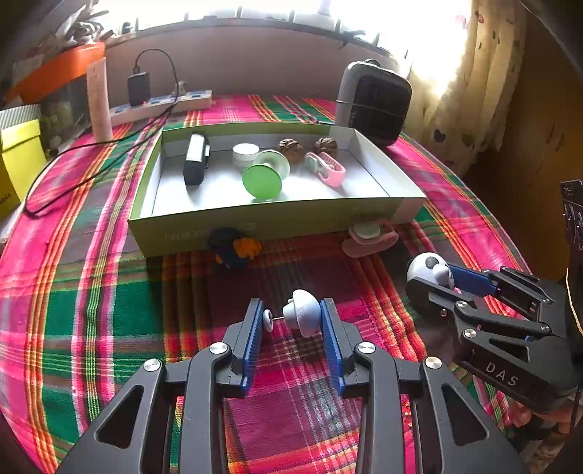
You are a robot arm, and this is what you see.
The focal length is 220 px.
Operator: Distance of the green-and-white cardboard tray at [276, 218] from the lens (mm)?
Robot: Maybe 145 millimeters.
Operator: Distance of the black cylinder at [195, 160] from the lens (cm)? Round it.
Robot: It's about 17 centimeters away.
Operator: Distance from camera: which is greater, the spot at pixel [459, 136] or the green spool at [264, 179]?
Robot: Looks like the spot at pixel [459, 136].
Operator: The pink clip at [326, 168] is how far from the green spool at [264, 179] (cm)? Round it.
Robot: Around 7 centimeters.
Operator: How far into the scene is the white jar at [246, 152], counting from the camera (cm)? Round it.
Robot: Its depth is about 20 centimeters.
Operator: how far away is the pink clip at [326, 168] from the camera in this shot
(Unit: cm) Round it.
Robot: I'd estimate 21 centimeters.
